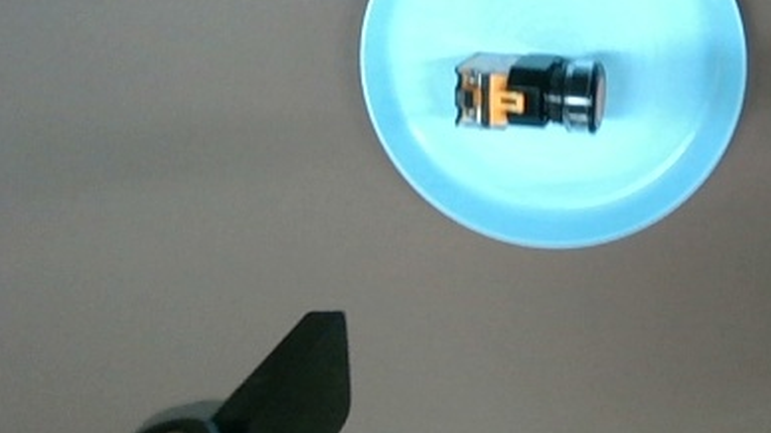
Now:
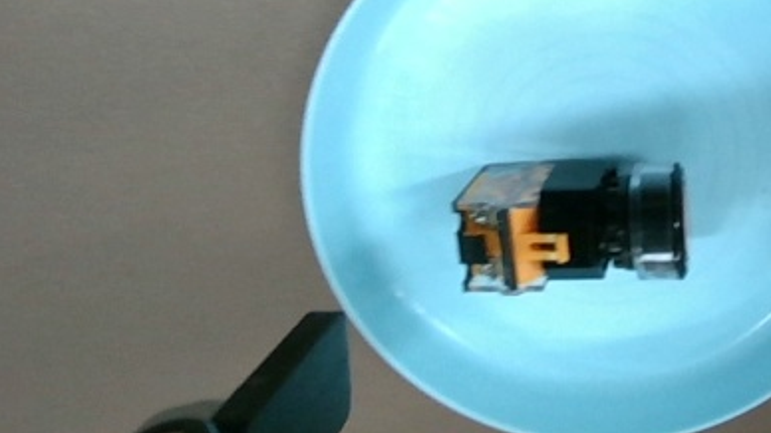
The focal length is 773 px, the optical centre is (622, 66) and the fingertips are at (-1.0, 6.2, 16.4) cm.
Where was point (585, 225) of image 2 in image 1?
[535, 90]
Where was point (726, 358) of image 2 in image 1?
[618, 201]
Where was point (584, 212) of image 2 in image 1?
[536, 82]
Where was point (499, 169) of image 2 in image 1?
[487, 55]
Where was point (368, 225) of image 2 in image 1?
[398, 81]
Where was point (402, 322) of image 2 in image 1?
[412, 148]
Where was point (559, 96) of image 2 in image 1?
[531, 13]
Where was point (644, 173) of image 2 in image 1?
[577, 65]
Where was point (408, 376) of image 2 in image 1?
[412, 183]
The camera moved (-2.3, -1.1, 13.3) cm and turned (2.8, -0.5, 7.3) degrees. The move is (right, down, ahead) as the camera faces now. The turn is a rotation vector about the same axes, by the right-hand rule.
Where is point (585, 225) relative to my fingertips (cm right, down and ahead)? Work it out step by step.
Same point in image 1: (535, 90)
Lens distortion: small
Without the rotation = (535, 90) rotated by (-2.8, 0.5, -7.3) degrees = (548, 138)
Shift in y = 138 - 225 = -87 px
Pixels from centre = 138 - 66 = 72 px
Depth = (focal length * move down - pixels from centre * move ahead) / shift = (773 * (-1.1) - 72 * 13.3) / (-87) = (-850.3 - 957.6) / (-87) = -1807.9 / (-87) = 20.8 cm
Right of the camera = (x - centre x) * depth / focal length = (585 - 622) * 20.8 / 773 = -1.0 cm
Down from the camera = (y - centre y) * depth / focal length = (225 - 66) * 20.8 / 773 = 4.3 cm
From the fingertips = (right, down, depth) - fingertips = (-1.0, 4.3, 20.8) - (-1.0, 6.2, 16.4) = (0.0, -1.9, 4.4) cm
Between the fingers? no
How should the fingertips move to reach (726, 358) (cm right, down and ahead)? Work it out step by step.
Same point in image 1: (618, 201)
Lens distortion: small
Without the rotation = (618, 201) rotated by (-2.8, 0.5, -7.3) degrees = (644, 239)
Shift in y = 239 - 358 = -119 px
Pixels from centre = 239 - 66 = 173 px
Depth = (focal length * move down - pixels from centre * move ahead) / shift = (773 * (-1.1) - 173 * 13.3) / (-119) = (-850.3 - 2300.9) / (-119) = -3151.2 / (-119) = 26.5 cm
Right of the camera = (x - centre x) * depth / focal length = (726 - 622) * 26.5 / 773 = 3.6 cm
Down from the camera = (y - centre y) * depth / focal length = (358 - 66) * 26.5 / 773 = 10.0 cm
From the fingertips = (right, down, depth) - fingertips = (3.6, 10.0, 26.5) - (-1.0, 6.2, 16.4) = (4.6, 3.8, 10.1) cm
Between the fingers? no
